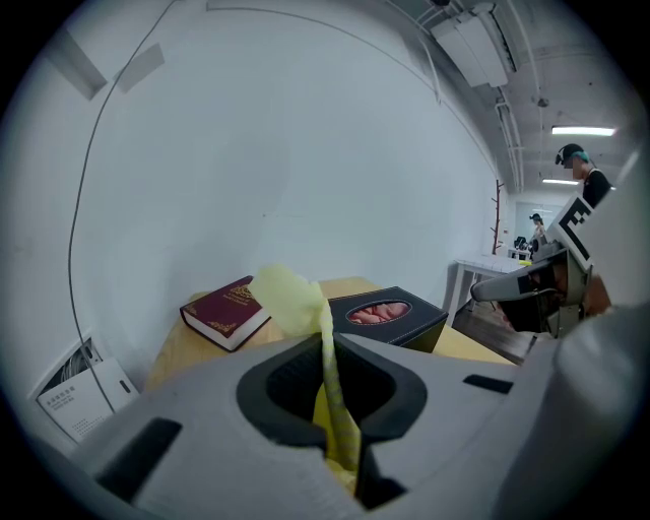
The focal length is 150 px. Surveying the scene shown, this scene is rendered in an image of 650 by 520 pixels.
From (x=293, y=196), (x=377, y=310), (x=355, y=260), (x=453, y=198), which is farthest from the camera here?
(x=453, y=198)

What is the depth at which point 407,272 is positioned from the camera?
0.78 m

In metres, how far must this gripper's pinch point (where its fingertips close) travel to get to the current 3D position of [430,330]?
0.17

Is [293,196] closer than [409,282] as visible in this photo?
Yes

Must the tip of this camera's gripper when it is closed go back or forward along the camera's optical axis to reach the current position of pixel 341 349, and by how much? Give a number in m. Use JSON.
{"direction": "back", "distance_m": 0.023}

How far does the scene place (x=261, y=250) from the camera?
0.46 meters

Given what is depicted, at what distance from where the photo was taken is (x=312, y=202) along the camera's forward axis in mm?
497

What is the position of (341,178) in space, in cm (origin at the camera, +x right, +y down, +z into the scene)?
(6.3, -30.1, 52.3)

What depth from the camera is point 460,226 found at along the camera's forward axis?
1.00 metres

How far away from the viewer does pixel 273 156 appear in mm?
417

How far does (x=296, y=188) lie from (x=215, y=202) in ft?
0.81

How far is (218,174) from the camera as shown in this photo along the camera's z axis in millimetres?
359

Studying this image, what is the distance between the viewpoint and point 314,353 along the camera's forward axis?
0.09 metres

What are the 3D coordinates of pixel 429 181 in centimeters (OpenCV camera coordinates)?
(61.2, -46.3, 74.1)

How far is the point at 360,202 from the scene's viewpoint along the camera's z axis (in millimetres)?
574

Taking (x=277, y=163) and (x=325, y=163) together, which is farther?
(x=325, y=163)

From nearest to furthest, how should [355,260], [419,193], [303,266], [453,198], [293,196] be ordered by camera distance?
[293,196] < [303,266] < [355,260] < [419,193] < [453,198]

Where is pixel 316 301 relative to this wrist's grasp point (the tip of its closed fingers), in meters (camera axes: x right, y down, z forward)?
(-0.014, -0.023, 0.002)

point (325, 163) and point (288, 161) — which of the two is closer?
point (288, 161)

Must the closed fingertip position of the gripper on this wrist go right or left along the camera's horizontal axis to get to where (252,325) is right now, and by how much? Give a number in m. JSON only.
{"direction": "left", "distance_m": 0.148}

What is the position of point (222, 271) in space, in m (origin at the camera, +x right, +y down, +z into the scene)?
(-0.303, 0.034, 0.410)

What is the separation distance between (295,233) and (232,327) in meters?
0.34

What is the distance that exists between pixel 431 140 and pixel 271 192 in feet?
3.43

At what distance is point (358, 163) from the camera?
53.8 centimetres

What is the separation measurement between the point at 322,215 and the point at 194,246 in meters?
0.41

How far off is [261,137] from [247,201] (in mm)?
216

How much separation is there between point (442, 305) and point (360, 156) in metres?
1.30
